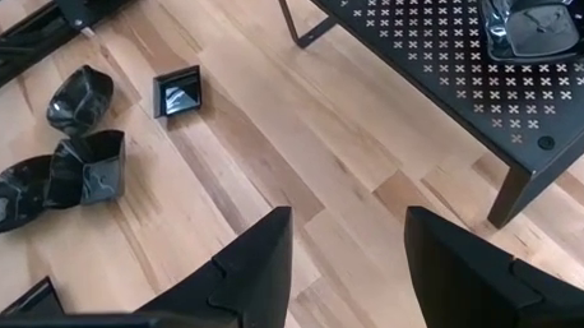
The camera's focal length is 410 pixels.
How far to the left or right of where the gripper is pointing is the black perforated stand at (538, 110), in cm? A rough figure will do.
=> 14 right
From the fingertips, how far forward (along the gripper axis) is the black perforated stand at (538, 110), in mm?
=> 172
